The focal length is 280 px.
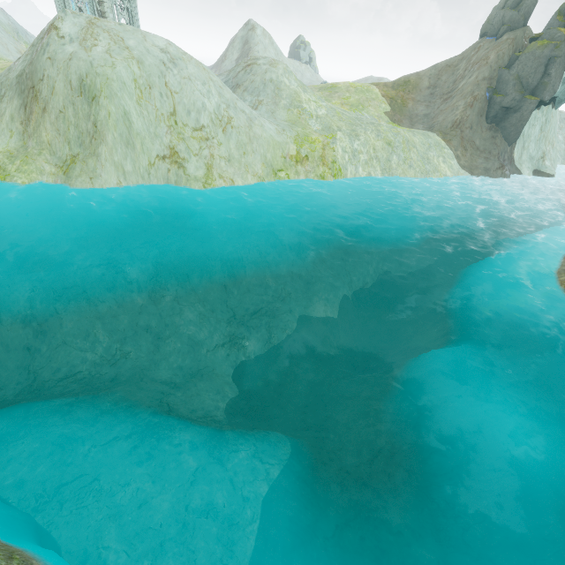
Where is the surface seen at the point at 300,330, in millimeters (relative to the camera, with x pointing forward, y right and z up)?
(18891, 1210, -3217)

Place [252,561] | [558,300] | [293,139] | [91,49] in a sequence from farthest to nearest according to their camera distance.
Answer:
[293,139]
[91,49]
[558,300]
[252,561]

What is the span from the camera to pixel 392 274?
87.1 feet

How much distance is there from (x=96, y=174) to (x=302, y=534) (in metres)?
21.9

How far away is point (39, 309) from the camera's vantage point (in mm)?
15000

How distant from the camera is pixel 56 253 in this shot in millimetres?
16422

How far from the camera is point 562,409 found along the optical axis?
33.8 ft

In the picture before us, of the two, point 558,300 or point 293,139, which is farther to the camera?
point 293,139

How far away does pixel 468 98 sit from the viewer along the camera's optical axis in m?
35.6

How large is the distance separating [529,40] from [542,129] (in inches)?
429

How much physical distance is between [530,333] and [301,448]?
13.2 m

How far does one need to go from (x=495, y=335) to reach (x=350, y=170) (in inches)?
744

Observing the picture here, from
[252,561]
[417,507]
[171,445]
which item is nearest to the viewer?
[252,561]

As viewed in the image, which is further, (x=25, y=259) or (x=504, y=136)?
(x=504, y=136)

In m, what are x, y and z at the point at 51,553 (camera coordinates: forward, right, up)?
(5.80, -4.74, -5.58)

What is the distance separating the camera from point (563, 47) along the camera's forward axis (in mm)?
31500

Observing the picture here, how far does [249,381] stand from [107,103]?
19.4 m

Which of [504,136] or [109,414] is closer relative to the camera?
[109,414]

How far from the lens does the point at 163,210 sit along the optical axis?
20953 mm

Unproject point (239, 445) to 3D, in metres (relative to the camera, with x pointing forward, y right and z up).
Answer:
(10.09, -1.53, -5.82)

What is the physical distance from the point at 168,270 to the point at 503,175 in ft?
133

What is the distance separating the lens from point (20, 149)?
18.6 m

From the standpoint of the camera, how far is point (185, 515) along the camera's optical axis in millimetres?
7801
